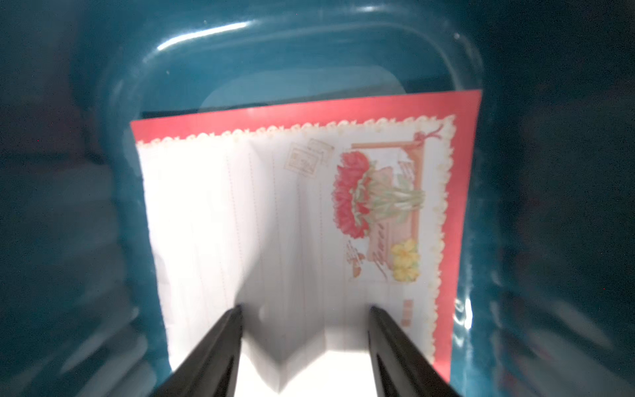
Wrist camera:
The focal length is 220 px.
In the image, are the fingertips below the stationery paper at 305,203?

yes

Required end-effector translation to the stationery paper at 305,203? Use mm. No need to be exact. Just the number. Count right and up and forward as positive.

-2, 48, 11

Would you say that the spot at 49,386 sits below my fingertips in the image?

yes

